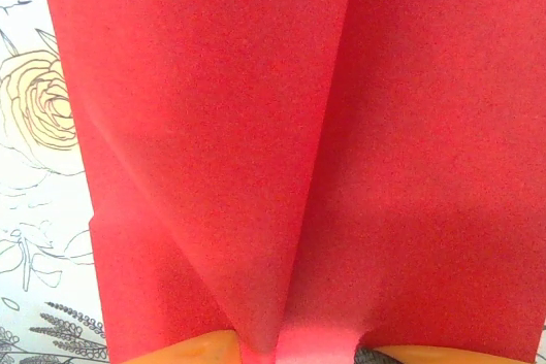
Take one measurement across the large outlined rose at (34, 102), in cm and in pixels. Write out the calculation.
Real size ≈ 2.4 cm
Edge pixels: (24, 54), (48, 169)
Size in pixels = √((48 - 24)² + (169 - 54)²) = 117 px
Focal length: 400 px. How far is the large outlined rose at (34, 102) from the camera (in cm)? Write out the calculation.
Distance = focal length · real size / size in pixels = 400 · 2.4 / 117 = 8.2 cm
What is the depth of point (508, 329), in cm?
7.6
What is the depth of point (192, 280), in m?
0.088
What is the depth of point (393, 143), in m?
0.068
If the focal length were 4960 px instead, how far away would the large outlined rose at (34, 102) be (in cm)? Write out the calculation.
Distance = focal length · real size / size in pixels = 4960 · 2.4 / 117 = 101.7 cm
